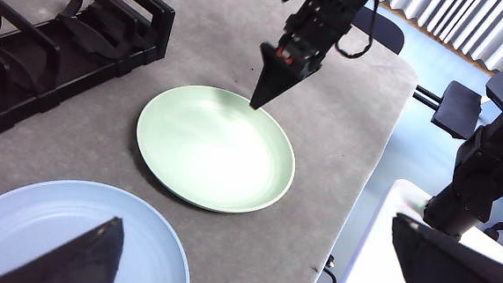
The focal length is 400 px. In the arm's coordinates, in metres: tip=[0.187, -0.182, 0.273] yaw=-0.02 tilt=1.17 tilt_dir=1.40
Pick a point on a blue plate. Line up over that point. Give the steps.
Blue plate: at (144, 266)
Where the gripper would land: below the picture
Gap right in the picture ~ -0.026 m
Gap up in the picture ~ 0.115 m
Picture right, in the arm's axes = (cos(yaw), sin(yaw)) = (cos(-0.02), sin(-0.02)) = (1.000, -0.020)
Picture up, in the arm's axes = (-sin(yaw), cos(yaw)) = (0.020, 1.000)
Move = gap right * picture right + gap up * picture up = -0.026 * (1.000, -0.020) + 0.115 * (0.020, 1.000) = (-0.024, 0.116) m
New position = tip + move = (0.187, -0.182) + (-0.024, 0.116) = (0.163, -0.066) m
Length of the move = sqrt((-0.024)**2 + 0.116**2) = 0.118 m
Already lined up (within 0.02 m)? 0.118 >= 0.02, so no
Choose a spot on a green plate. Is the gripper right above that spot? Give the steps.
Green plate: at (218, 150)
Where the gripper would land: below the picture
Gap right in the picture ~ 0.032 m
Gap up in the picture ~ 0.288 m
Picture right, in the arm's axes = (cos(yaw), sin(yaw)) = (cos(-0.02), sin(-0.02)) = (1.000, -0.020)
Picture up, in the arm's axes = (-sin(yaw), cos(yaw)) = (0.020, 1.000)
Move = gap right * picture right + gap up * picture up = 0.032 * (1.000, -0.020) + 0.288 * (0.020, 1.000) = (0.038, 0.287) m
New position = tip + move = (0.187, -0.182) + (0.038, 0.287) = (0.225, 0.105) m
Length of the move = sqrt(0.038**2 + 0.287**2) = 0.290 m
Lined up (within 0.02 m)? 0.290 >= 0.02, so no
